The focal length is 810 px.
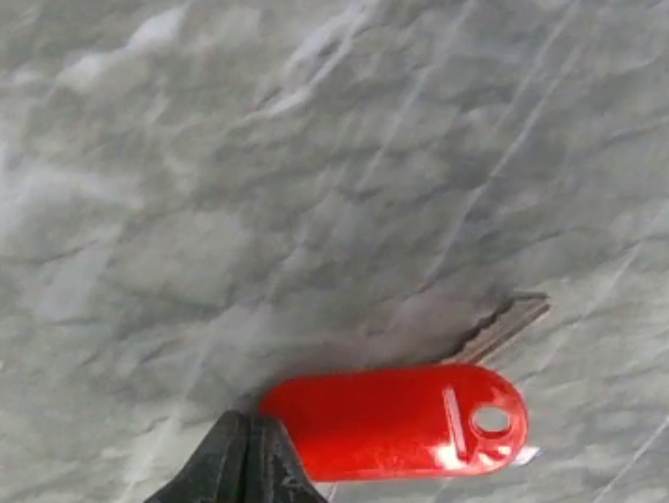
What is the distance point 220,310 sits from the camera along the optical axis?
0.135 metres

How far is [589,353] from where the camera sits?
16.0 cm

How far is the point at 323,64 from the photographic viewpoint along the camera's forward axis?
116 mm

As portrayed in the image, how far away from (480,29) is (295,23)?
2.7 centimetres

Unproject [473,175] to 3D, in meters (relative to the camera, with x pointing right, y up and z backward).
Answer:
(0.022, 0.012, -0.131)

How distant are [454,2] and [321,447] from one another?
7.5 cm

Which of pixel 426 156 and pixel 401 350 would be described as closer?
pixel 426 156

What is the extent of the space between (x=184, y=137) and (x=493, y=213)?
2.06 inches

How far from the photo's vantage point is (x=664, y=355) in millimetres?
164

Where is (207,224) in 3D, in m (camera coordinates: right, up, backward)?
(-0.020, 0.004, -0.126)

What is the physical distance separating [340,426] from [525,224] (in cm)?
4.7

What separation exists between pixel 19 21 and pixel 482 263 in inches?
3.23

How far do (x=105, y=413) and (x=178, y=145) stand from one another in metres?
0.054

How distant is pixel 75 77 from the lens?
11.0 cm

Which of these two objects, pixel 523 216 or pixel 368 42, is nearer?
pixel 368 42

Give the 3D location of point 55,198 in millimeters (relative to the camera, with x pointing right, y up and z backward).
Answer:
(-41, 8, -118)

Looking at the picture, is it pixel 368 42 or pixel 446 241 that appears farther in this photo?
pixel 446 241

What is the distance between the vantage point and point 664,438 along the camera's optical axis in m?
0.180

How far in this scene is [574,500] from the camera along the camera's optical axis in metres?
0.186

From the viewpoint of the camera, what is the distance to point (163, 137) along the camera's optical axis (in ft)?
0.383

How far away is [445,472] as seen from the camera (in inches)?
5.50
